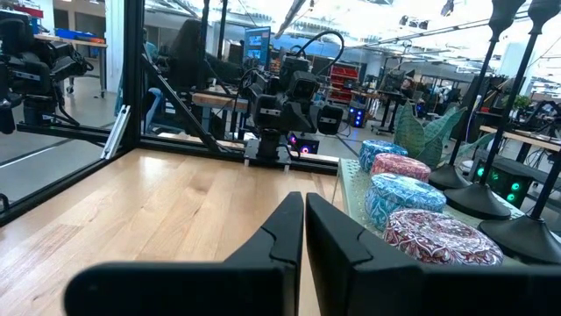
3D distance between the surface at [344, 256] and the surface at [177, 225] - 423mm
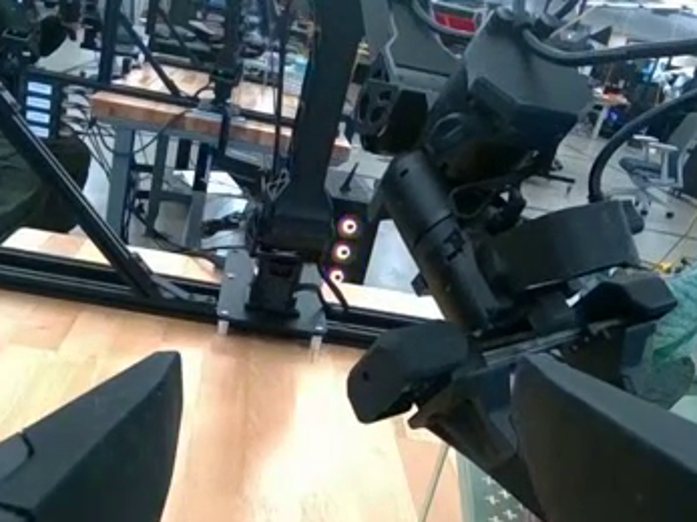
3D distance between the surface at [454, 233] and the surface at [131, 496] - 287mm
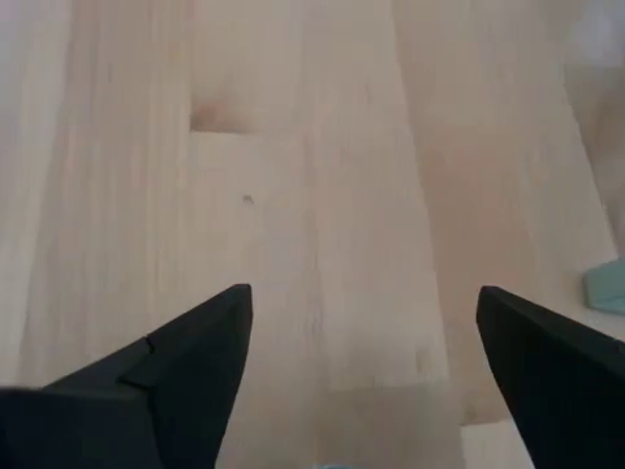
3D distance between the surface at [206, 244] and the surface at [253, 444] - 68mm
